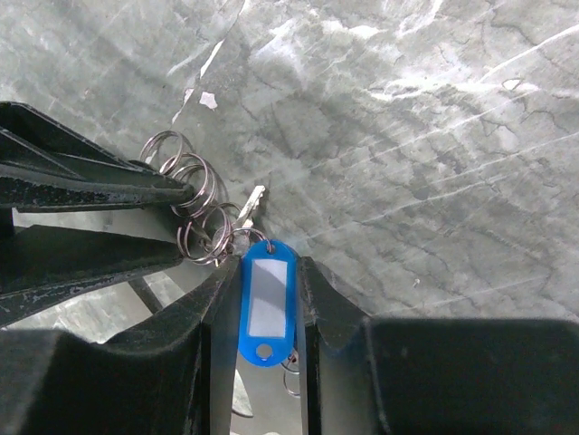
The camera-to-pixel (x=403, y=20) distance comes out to 116mm.
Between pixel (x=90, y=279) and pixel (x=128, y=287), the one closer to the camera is pixel (x=90, y=279).
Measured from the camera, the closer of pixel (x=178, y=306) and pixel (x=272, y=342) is pixel (x=178, y=306).
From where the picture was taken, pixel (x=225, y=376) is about 106mm away.
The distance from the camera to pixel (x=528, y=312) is 120mm.
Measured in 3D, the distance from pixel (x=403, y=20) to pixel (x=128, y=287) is 179mm.
